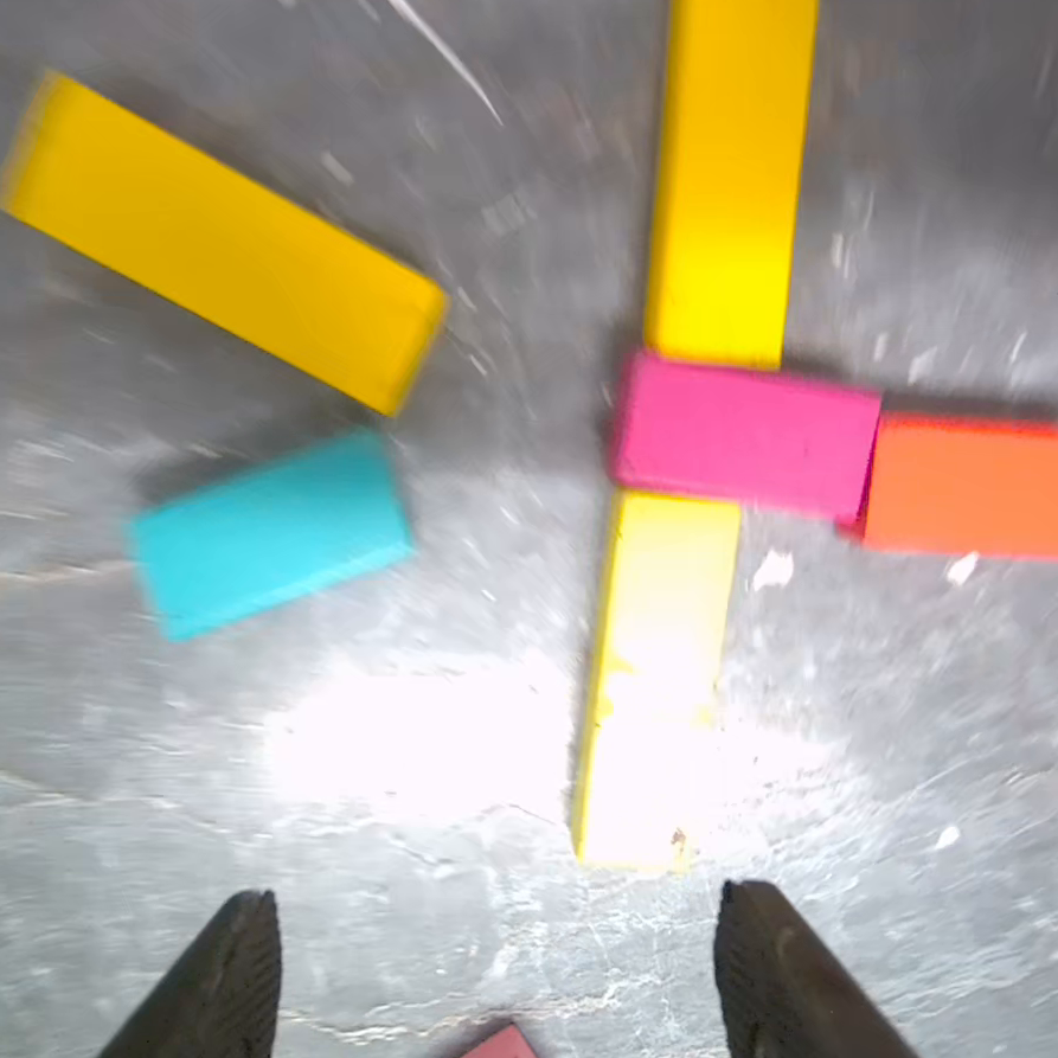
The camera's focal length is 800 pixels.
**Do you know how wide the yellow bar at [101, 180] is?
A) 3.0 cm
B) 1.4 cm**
A

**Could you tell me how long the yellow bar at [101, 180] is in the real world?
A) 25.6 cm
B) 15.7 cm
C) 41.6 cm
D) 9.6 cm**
D

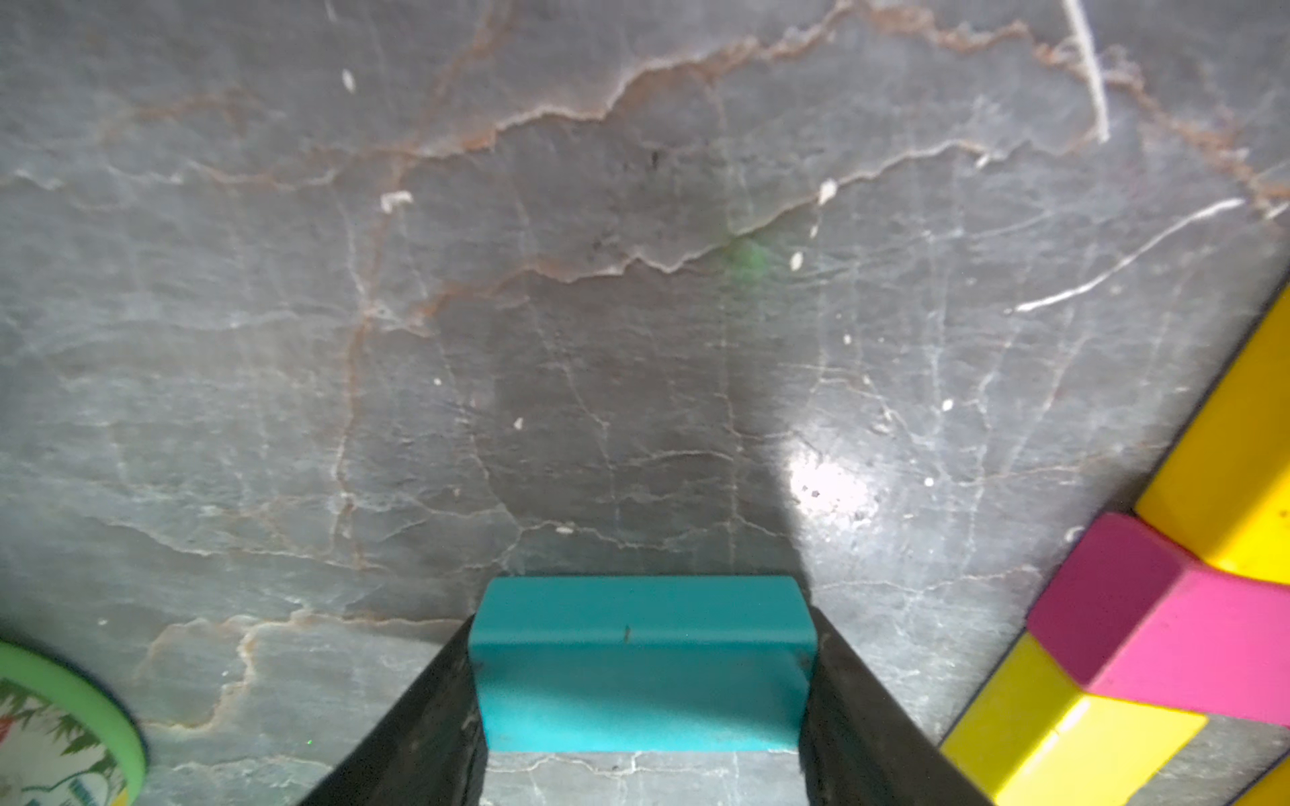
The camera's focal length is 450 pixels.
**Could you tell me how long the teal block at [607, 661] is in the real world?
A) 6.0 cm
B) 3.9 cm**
A

